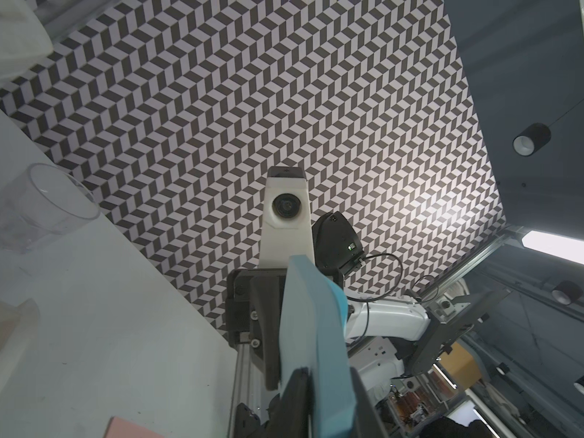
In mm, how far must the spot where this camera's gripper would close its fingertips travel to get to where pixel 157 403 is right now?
423

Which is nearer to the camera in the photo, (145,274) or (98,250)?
(98,250)

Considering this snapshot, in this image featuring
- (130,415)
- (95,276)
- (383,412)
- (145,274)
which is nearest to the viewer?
(383,412)

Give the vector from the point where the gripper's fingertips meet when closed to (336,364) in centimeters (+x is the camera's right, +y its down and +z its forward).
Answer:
(0.5, -1.4, -2.0)

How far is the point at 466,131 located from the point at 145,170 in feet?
3.001

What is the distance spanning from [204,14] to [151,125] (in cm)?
25.7

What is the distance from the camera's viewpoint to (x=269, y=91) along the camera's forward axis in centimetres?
63.3

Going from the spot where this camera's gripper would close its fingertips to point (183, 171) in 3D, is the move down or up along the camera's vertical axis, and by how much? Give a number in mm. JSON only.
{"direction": "up", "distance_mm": 163}

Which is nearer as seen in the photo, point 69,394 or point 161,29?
point 69,394

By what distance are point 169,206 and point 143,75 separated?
0.276 meters

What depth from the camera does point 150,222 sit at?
66.2cm

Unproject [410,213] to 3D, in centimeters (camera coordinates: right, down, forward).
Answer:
(38.9, -1.5, 76.5)

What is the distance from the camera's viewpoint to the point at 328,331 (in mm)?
80

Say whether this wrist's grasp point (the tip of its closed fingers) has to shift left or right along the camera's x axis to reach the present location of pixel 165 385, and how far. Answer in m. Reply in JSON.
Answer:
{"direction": "left", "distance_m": 0.220}

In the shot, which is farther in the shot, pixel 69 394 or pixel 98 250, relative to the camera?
pixel 98 250

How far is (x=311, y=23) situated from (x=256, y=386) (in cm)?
86.4

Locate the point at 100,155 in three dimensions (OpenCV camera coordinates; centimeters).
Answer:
(-43.1, -13.3, 61.4)

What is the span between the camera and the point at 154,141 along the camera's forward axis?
62.6 cm

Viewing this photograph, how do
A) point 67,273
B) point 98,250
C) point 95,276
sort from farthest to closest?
point 98,250, point 95,276, point 67,273

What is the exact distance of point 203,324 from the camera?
633mm

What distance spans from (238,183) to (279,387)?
0.580 m

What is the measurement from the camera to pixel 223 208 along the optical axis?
68.1cm

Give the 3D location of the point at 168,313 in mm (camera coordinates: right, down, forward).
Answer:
(-264, 195, 549)

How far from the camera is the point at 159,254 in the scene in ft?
2.231

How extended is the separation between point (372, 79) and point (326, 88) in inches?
5.03

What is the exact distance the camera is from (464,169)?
762 millimetres

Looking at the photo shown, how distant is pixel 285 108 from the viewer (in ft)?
2.120
